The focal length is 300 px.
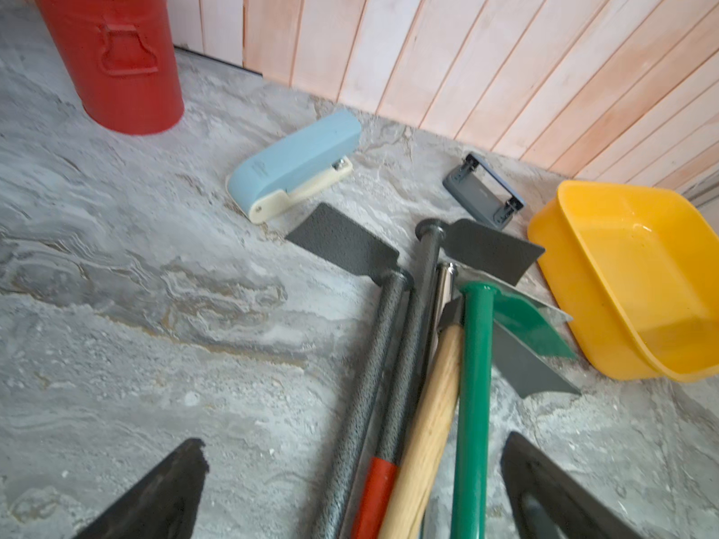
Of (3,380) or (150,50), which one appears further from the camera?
(150,50)

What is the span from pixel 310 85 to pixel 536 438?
48.6cm

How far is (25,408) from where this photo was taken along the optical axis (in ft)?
0.614

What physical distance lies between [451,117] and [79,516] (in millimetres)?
581

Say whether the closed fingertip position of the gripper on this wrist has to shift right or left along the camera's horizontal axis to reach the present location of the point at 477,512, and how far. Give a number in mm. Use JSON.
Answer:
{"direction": "right", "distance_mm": 77}

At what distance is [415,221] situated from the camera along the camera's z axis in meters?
0.379

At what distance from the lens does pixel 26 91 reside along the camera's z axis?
0.937 ft

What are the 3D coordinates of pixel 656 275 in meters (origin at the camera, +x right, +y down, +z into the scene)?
(0.479, 0.009, 0.500)

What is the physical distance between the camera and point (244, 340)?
9.84 inches

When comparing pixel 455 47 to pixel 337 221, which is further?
pixel 455 47

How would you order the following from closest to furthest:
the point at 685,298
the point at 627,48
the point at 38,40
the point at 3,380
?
1. the point at 3,380
2. the point at 38,40
3. the point at 627,48
4. the point at 685,298

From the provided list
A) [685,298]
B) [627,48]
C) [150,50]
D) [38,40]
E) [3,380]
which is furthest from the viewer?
[685,298]

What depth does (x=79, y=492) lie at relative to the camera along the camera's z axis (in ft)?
0.586

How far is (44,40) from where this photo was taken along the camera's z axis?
0.318 m

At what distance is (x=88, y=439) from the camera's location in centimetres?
19.1

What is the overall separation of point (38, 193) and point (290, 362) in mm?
249

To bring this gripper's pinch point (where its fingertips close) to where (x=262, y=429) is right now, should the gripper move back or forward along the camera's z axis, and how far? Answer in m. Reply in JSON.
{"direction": "forward", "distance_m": 0.132}

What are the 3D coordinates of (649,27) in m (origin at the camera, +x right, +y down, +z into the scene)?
(0.385, -0.302, 0.419)

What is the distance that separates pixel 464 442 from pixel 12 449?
0.937 ft

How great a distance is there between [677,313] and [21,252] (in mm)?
786

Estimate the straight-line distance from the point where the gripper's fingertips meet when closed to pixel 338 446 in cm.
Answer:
14.1

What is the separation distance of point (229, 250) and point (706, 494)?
0.569 meters

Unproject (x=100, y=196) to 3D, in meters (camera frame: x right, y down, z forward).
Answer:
(-0.229, -0.061, 0.264)

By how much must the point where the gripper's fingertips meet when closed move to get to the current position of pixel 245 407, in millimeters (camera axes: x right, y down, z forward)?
(-86, 47, 135)

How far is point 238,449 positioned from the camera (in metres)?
0.216

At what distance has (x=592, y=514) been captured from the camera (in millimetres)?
63

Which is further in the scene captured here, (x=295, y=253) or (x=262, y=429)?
(x=295, y=253)
